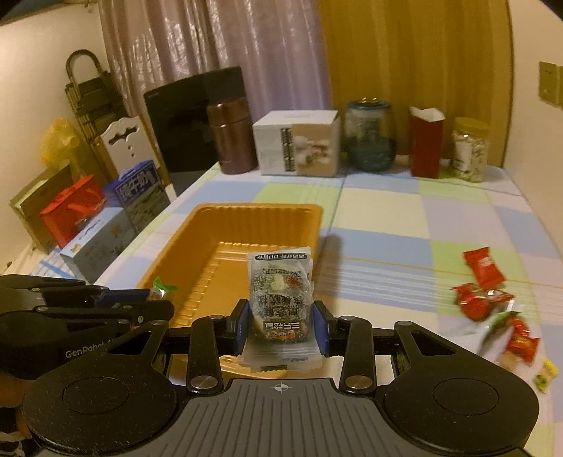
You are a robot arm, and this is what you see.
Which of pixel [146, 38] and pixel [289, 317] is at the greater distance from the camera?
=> Pixel [146, 38].
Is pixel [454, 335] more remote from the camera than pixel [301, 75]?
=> No.
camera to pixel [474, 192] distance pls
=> About 457 millimeters.
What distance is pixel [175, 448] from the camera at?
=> About 35 millimeters.
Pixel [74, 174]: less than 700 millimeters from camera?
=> No.
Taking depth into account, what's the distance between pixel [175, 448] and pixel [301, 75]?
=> About 1598 millimeters.
